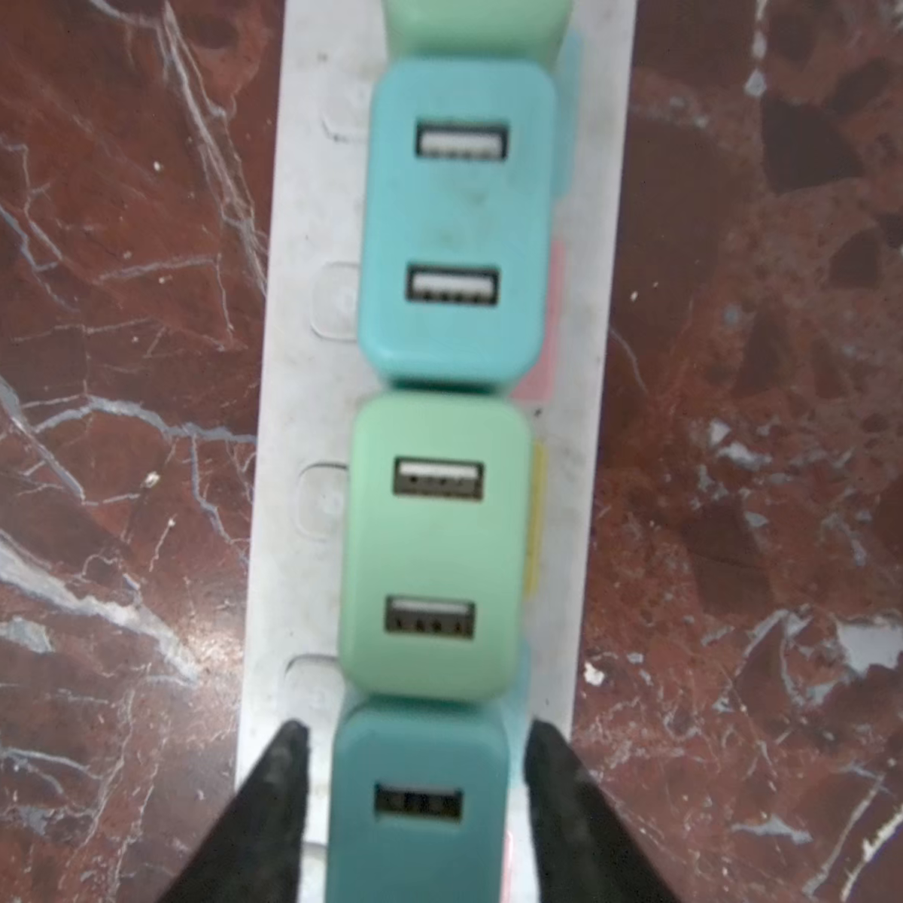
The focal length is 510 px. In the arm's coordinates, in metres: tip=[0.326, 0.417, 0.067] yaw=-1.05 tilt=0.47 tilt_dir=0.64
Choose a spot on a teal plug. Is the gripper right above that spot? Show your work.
Teal plug: at (418, 806)
Spot straight below the gripper: (403, 745)
Error right in the image ≈ 0.003 m
Error up in the image ≈ 0.004 m
Image right, in the arm's axes = (cos(yaw), sin(yaw)) = (cos(-1.05), sin(-1.05)) = (0.498, -0.867)
Image up, in the arm's axes = (-sin(yaw), cos(yaw)) = (0.867, 0.498)
Move = error right × image right + error up × image up = 0.003 × (0.498, -0.867) + 0.004 × (0.867, 0.498) = (0.005, -0.001) m
Target = tip + move = (0.326, 0.417) + (0.005, -0.001) = (0.331, 0.416) m
Distance to move = √(0.005² + (-0.001)²) = 0.005 m
Lined up (within 0.02 m)? 0.005 < 0.02, so yes
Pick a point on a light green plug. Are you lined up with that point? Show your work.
Light green plug: at (436, 546)
Spot straight below the gripper: (403, 745)
Error right in the image ≈ 0.006 m
Error up in the image ≈ 0.038 m
Image right, in the arm's axes = (cos(yaw), sin(yaw)) = (cos(-1.05), sin(-1.05)) = (0.498, -0.867)
Image up, in the arm's axes = (-sin(yaw), cos(yaw)) = (0.867, 0.498)
Move = error right × image right + error up × image up = 0.006 × (0.498, -0.867) + 0.038 × (0.867, 0.498) = (0.036, 0.014) m
Target = tip + move = (0.326, 0.417) + (0.036, 0.014) = (0.362, 0.431) m
Distance to move = √(0.036² + 0.014²) = 0.039 m
Lined up (within 0.02 m)? 0.039 ≥ 0.02, so no
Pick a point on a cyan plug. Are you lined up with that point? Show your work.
Cyan plug: at (458, 220)
Spot straight below the gripper: (403, 745)
Error right in the image ≈ 0.009 m
Error up in the image ≈ 0.080 m
Image right, in the arm's axes = (cos(yaw), sin(yaw)) = (cos(-1.05), sin(-1.05)) = (0.498, -0.867)
Image up, in the arm's axes = (-sin(yaw), cos(yaw)) = (0.867, 0.498)
Move = error right × image right + error up × image up = 0.009 × (0.498, -0.867) + 0.080 × (0.867, 0.498) = (0.074, 0.032) m
Target = tip + move = (0.326, 0.417) + (0.074, 0.032) = (0.400, 0.449) m
Distance to move = √(0.074² + 0.032²) = 0.081 m
Lined up (within 0.02 m)? 0.081 ≥ 0.02, so no
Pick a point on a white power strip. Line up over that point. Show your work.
White power strip: at (588, 470)
Spot straight below the gripper: (403, 745)
Error right in the image ≈ 0.040 m
Error up in the image ≈ 0.047 m
Image right, in the arm's axes = (cos(yaw), sin(yaw)) = (cos(-1.05), sin(-1.05)) = (0.498, -0.867)
Image up, in the arm's axes = (-sin(yaw), cos(yaw)) = (0.867, 0.498)
Move = error right × image right + error up × image up = 0.040 × (0.498, -0.867) + 0.047 × (0.867, 0.498) = (0.061, -0.011) m
Target = tip + move = (0.326, 0.417) + (0.061, -0.011) = (0.387, 0.406) m
Distance to move = √(0.061² + (-0.011)²) = 0.062 m
Lined up before the move (within 0.02 m)? 0.062 ≥ 0.02, so no
